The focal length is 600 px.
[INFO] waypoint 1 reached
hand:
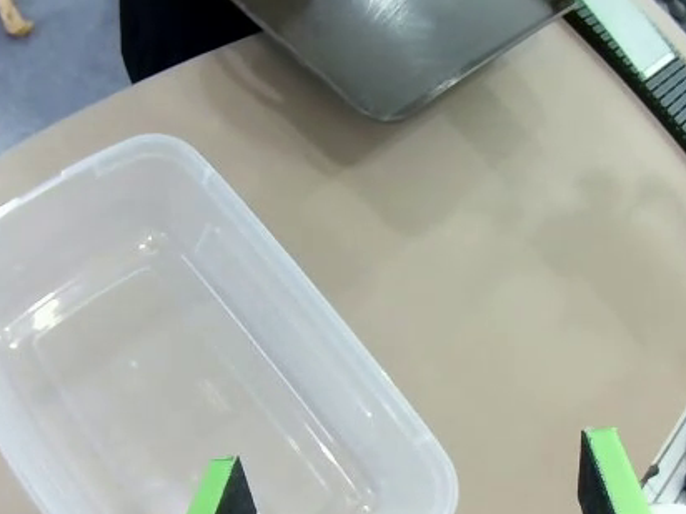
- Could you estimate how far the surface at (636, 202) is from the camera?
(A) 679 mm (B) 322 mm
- (A)
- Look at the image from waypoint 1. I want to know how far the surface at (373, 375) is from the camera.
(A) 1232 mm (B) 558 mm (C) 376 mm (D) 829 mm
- (C)
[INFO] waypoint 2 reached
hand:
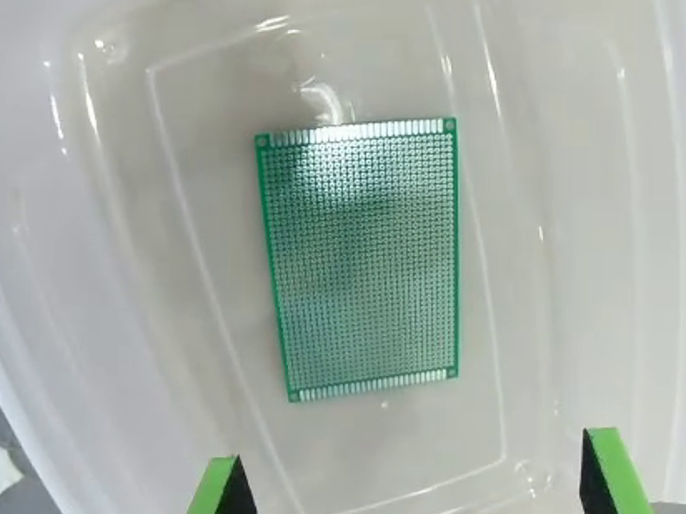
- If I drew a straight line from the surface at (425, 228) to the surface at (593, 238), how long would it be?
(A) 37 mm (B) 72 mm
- (B)
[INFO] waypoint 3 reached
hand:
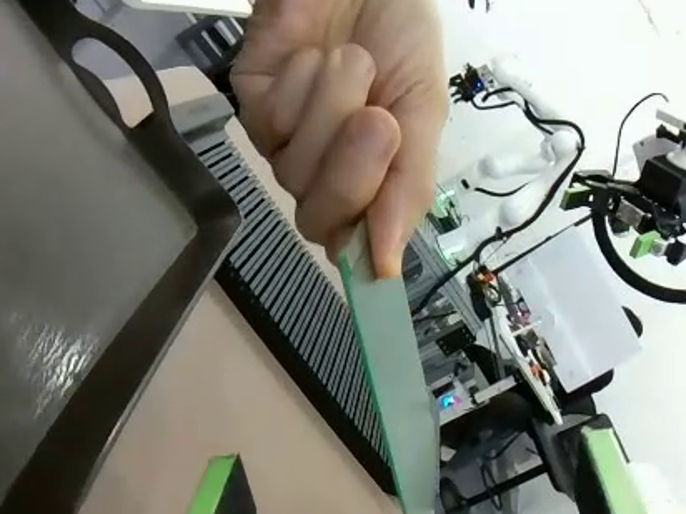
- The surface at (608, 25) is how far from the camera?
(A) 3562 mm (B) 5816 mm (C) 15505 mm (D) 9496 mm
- (A)
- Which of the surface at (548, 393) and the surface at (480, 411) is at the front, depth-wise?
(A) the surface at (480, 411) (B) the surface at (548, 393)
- (B)
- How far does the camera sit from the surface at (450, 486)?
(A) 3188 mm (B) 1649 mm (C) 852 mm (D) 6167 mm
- (A)
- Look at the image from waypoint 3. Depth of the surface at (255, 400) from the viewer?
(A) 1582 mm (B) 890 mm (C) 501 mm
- (C)
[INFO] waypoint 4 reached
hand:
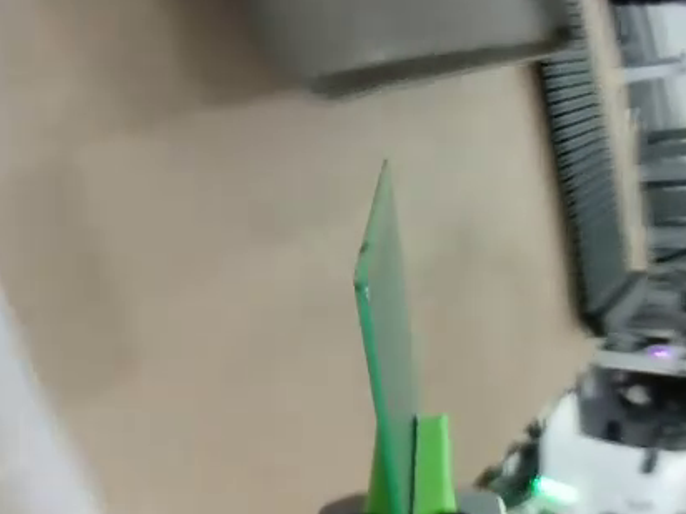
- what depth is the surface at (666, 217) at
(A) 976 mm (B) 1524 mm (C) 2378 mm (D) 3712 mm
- (C)
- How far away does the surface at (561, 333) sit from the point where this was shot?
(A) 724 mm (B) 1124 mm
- (A)
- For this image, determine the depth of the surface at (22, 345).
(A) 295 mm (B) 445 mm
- (A)
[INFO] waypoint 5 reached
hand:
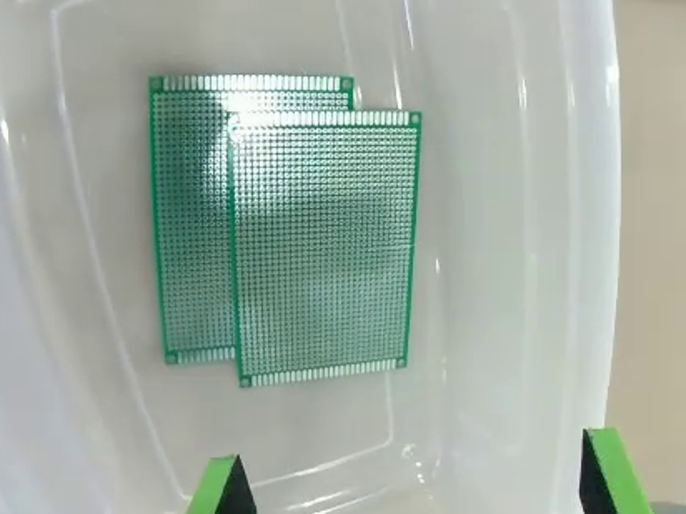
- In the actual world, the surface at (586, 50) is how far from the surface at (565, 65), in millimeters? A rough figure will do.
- 9 mm
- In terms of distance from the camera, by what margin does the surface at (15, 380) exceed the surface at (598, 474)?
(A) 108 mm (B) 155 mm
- (A)
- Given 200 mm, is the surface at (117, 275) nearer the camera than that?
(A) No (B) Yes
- (A)
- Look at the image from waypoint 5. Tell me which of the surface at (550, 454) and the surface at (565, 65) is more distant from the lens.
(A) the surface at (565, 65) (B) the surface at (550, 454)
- (B)
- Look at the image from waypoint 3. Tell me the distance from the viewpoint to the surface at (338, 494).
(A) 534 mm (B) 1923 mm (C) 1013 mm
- (A)
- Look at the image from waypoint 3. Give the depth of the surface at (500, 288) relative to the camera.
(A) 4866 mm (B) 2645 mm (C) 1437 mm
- (B)
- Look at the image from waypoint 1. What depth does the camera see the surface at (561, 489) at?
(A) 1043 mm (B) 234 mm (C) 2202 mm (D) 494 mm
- (D)
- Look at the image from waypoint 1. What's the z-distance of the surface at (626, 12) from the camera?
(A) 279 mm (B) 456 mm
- (B)
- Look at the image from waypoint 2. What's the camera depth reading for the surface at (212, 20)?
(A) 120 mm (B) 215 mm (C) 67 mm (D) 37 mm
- (B)
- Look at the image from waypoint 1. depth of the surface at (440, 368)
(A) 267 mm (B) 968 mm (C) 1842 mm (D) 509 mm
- (D)
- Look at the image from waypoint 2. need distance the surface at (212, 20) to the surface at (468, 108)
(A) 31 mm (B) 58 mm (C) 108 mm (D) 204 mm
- (C)
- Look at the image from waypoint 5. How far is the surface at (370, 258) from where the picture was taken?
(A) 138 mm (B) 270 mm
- (B)
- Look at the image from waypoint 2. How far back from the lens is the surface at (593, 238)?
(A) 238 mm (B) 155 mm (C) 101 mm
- (A)
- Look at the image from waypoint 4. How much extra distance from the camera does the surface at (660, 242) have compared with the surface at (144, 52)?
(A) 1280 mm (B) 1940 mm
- (B)
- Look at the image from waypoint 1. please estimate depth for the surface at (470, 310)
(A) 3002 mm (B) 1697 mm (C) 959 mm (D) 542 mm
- (D)
